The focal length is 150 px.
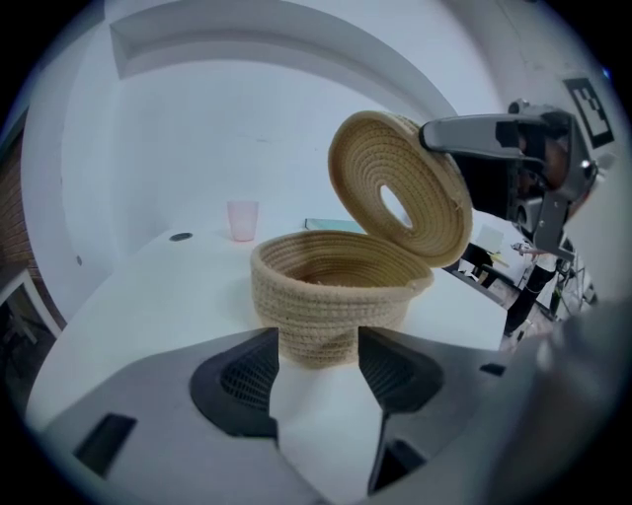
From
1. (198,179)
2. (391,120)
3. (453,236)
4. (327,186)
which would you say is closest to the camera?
(391,120)

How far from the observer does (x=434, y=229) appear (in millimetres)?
148

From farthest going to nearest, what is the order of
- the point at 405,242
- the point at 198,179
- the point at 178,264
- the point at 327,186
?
the point at 327,186 > the point at 198,179 > the point at 178,264 > the point at 405,242

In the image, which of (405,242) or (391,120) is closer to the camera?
(391,120)

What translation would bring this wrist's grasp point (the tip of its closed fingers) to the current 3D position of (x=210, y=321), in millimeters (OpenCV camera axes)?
(-133, 28, 34)

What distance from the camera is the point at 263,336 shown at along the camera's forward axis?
0.07 meters

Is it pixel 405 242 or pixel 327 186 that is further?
pixel 327 186

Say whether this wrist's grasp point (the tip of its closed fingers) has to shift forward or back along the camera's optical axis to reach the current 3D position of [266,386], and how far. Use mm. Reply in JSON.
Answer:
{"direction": "back", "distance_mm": 42}

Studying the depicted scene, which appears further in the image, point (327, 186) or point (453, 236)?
point (327, 186)

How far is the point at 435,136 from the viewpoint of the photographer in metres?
0.07

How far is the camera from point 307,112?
1.267 ft

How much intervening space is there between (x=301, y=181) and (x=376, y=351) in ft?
1.70

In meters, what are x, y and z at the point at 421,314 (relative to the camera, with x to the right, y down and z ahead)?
(0.163, 0.098, 0.196)

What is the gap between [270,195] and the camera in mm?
467

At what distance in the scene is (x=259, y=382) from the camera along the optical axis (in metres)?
0.06

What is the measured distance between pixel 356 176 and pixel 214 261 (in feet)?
0.96

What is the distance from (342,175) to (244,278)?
0.22 m

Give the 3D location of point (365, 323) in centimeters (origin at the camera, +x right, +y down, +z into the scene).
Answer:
(3.8, 5.6, 10.7)

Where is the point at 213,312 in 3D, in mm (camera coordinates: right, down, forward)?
(-129, 76, 156)

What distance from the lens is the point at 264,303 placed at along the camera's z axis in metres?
0.11

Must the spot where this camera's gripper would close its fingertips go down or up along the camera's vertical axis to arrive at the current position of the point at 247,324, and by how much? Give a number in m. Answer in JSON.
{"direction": "down", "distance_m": 0.030}

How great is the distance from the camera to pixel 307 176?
0.48 meters

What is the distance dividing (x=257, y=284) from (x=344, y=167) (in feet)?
0.62

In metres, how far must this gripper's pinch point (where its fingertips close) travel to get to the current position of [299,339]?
0.03

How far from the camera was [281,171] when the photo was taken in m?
0.45

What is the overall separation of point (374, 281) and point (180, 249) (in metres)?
0.42

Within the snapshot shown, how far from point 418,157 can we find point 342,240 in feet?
0.47
